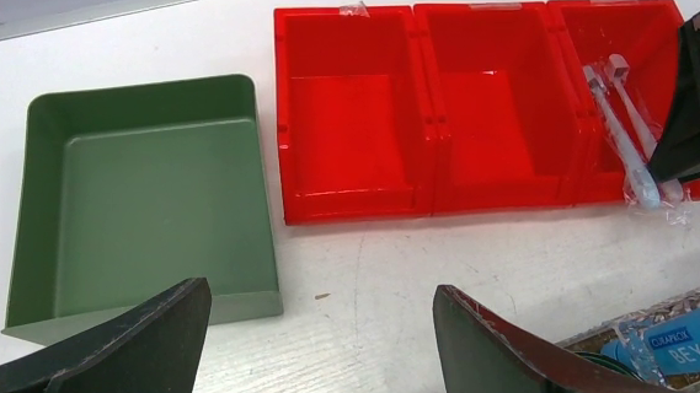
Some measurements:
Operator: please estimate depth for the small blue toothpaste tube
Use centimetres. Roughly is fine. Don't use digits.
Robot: twenty-six centimetres
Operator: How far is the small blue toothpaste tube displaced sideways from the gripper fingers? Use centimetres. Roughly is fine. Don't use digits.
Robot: right: twenty centimetres
